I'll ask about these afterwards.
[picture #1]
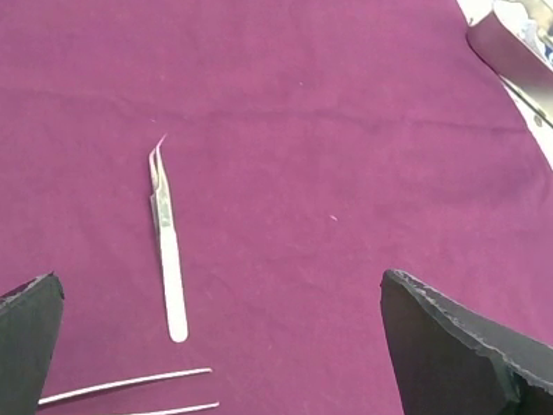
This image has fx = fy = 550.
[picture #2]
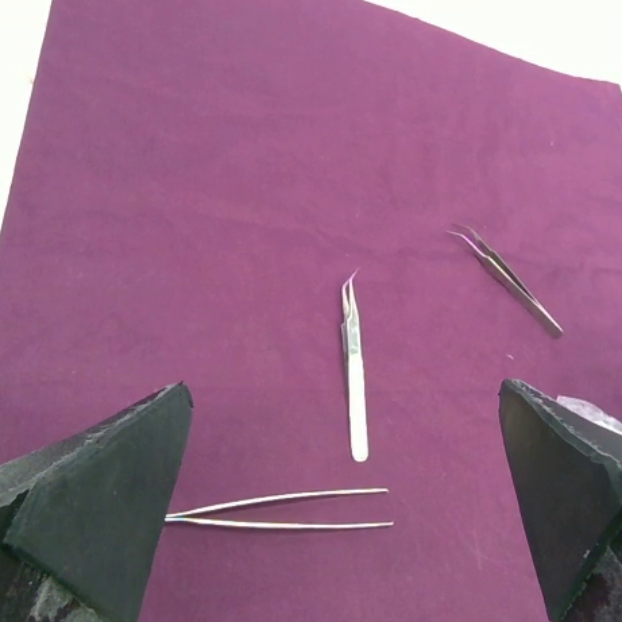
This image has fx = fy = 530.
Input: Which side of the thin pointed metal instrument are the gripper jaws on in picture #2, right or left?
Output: Left
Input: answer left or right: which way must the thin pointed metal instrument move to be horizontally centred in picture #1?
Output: Right
